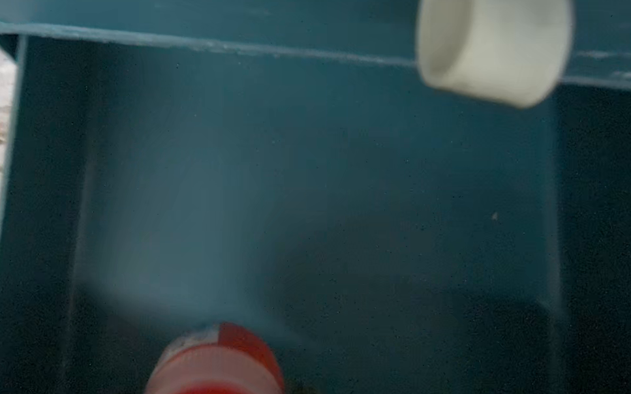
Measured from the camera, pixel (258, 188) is 6.3 inches away.
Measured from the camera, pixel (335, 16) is 3.2 inches away.
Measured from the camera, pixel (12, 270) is 4.0 inches away.
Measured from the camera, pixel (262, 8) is 3.1 inches away.
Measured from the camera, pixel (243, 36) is 3.5 inches away.
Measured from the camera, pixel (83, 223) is 5.9 inches away.
